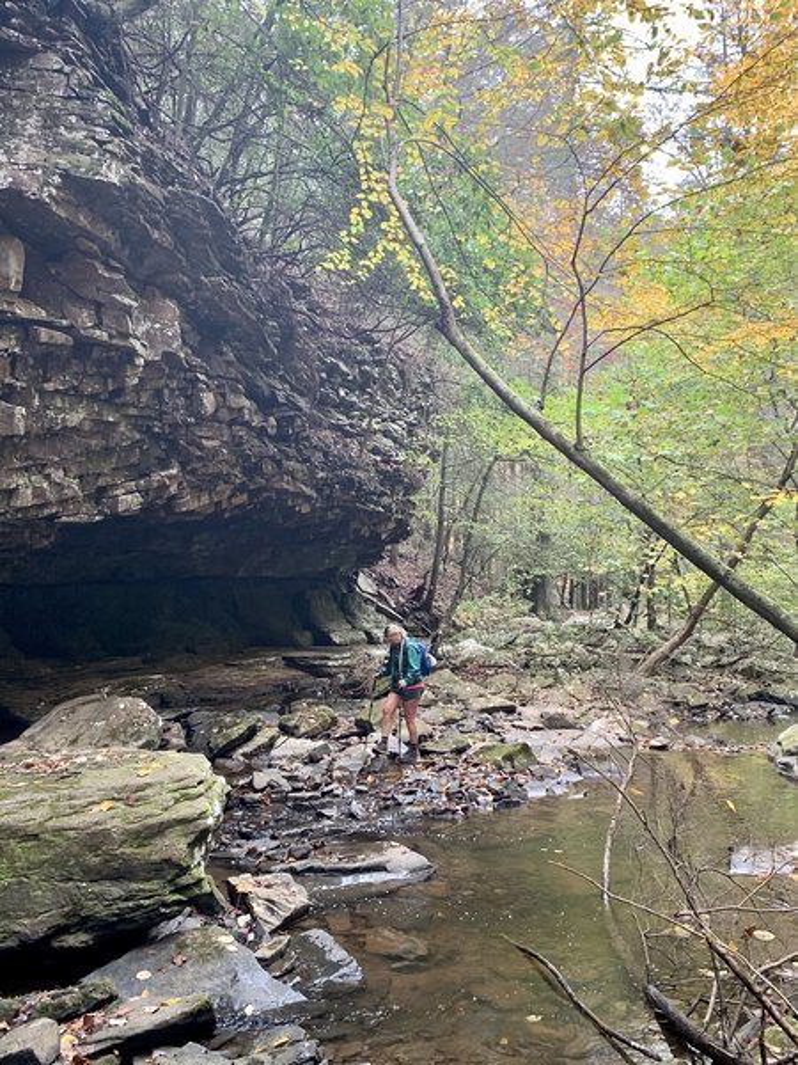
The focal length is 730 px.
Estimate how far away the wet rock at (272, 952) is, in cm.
509.4
